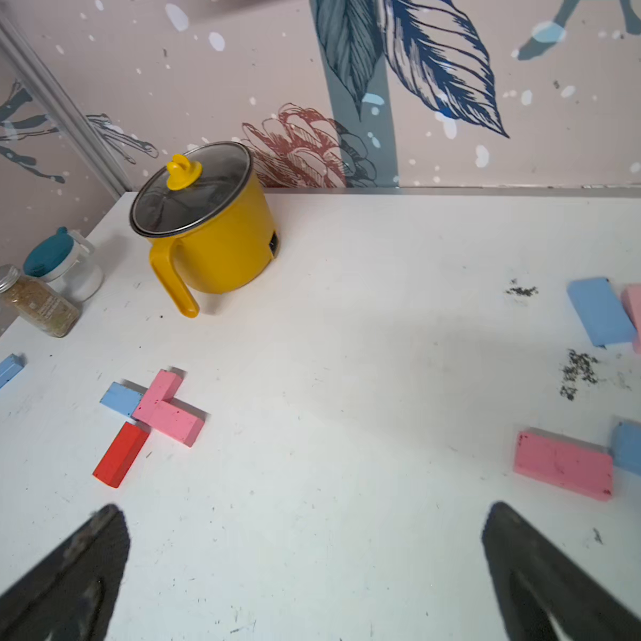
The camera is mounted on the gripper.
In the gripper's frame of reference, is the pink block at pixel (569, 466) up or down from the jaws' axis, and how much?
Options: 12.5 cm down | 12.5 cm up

12.5 cm down

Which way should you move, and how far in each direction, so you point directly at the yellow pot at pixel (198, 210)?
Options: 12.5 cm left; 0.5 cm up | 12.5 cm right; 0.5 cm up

12.5 cm left; 0.5 cm up

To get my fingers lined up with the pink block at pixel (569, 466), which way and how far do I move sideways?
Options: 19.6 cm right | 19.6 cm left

19.6 cm right

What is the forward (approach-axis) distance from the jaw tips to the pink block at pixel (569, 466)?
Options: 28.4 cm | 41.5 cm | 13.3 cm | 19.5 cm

13.3 cm

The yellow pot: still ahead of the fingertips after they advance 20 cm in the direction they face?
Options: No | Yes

Yes

